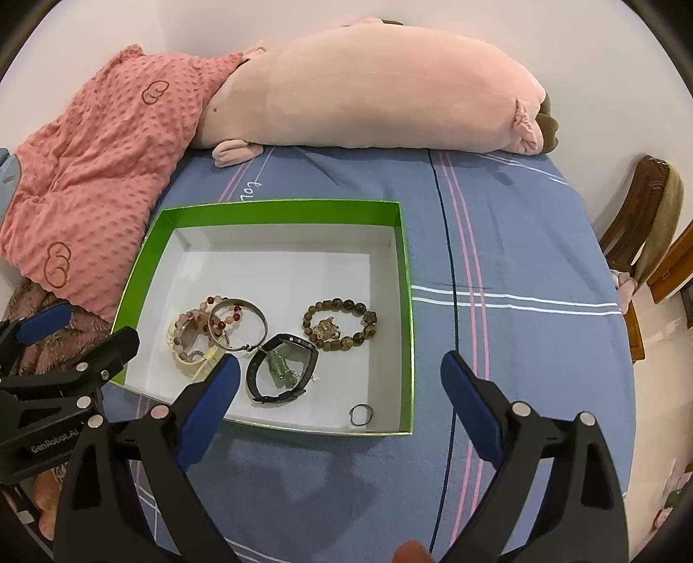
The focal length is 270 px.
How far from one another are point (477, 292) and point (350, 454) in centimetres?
21.6

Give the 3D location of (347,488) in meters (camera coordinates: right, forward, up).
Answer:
(0.005, 0.184, -0.182)

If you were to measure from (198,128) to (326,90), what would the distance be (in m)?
0.248

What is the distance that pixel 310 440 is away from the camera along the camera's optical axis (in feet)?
0.682

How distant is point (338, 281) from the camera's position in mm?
284

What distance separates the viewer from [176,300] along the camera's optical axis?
27.7 cm

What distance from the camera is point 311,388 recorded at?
0.231 metres

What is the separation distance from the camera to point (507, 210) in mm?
339

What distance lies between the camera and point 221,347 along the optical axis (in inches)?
8.81

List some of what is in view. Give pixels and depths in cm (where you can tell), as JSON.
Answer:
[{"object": "blue bed sheet", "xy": [497, 243], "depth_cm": 30.9}, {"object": "cream bangle", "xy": [195, 334]}, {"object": "black band", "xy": [282, 367]}, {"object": "brown bead bracelet", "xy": [340, 325]}, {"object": "smooth metal bangle", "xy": [238, 323]}, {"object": "small ring", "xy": [361, 414]}]

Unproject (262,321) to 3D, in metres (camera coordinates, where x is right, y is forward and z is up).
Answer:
(-0.083, 0.264, -0.040)

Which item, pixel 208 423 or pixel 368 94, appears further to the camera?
pixel 368 94

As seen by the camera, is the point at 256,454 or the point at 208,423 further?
the point at 256,454

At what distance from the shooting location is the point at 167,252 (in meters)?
0.274

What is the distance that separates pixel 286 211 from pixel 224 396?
20.7cm

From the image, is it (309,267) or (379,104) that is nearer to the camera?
(309,267)

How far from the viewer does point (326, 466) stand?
19.5 centimetres

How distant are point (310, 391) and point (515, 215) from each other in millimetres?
369
